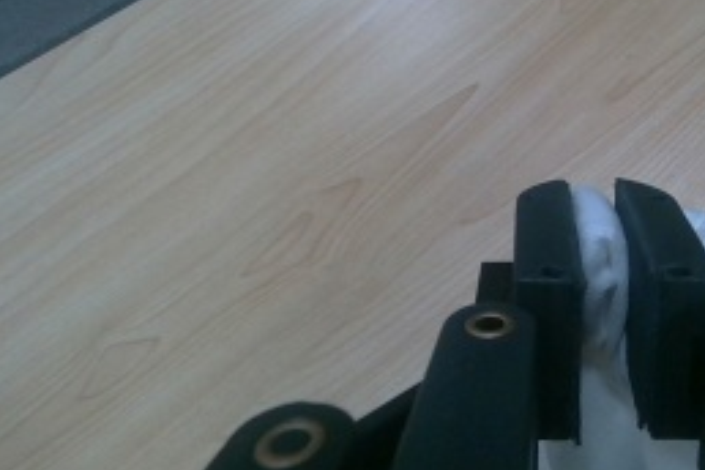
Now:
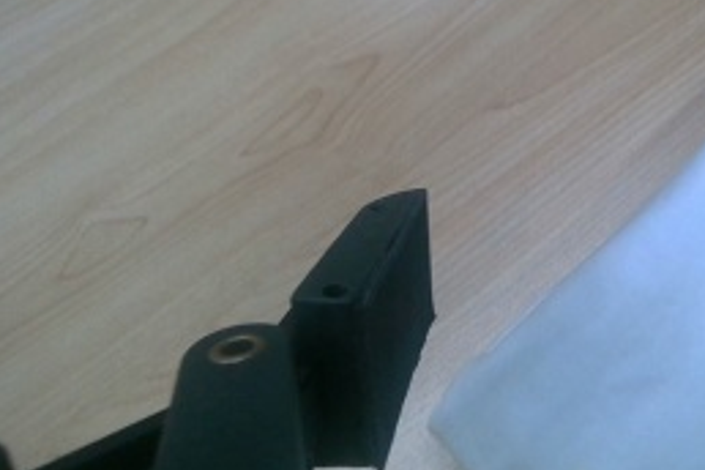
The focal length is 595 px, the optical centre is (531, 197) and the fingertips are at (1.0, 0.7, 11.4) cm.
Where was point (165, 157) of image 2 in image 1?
[174, 280]
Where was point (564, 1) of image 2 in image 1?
[520, 122]
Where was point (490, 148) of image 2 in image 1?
[460, 260]
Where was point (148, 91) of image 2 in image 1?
[157, 220]
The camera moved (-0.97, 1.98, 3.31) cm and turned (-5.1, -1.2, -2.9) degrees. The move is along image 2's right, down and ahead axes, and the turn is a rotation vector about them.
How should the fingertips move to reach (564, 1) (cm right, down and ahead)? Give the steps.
Same point in image 1: (520, 122)
Lens distortion: small
Without the rotation = (520, 122) rotated by (5.1, 1.2, 2.9) degrees = (538, 67)
Disparity in y = 67 - 1 = 66 px
Pixels from centre = 67 - 197 = -130 px
Depth = (focal length * move down - pixels from centre * move ahead) / disparity = (595 * 1.98 - (-130) * 3.31) / 66 = (1178.1 - (-430.3)) / 66 = 1608.4 / 66 = 24.4 cm
Right of the camera = (x - centre x) * depth / focal length = (564 - 531) * 24.4 / 595 = 1.4 cm
Down from the camera = (y - centre y) * depth / focal length = (1 - 197) * 24.4 / 595 = -8.0 cm
Offset = (right, down, depth) - fingertips = (1.4, -8.0, 24.4) - (1.0, 0.7, 11.4) = (0.4, -8.7, 13.0) cm
Would the fingertips close on that exact spot? no
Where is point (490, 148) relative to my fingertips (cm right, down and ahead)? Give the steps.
Same point in image 1: (460, 260)
Lens distortion: small
Without the rotation = (460, 260) rotated by (5.1, 1.2, 2.9) degrees = (471, 203)
Disparity in y = 203 - 148 = 55 px
Pixels from centre = 203 - 197 = 6 px
Depth = (focal length * move down - pixels from centre * move ahead) / disparity = (595 * 1.98 - 6 * 3.31) / 55 = (1178.1 - 19.86) / 55 = 1158.24 / 55 = 21.1 cm
Right of the camera = (x - centre x) * depth / focal length = (490 - 531) * 21.1 / 595 = -1.5 cm
Down from the camera = (y - centre y) * depth / focal length = (148 - 197) * 21.1 / 595 = -1.7 cm
Offset = (right, down, depth) - fingertips = (-1.5, -1.7, 21.1) - (1.0, 0.7, 11.4) = (-2.5, -2.4, 9.7) cm
Would the fingertips close on that exact spot? no
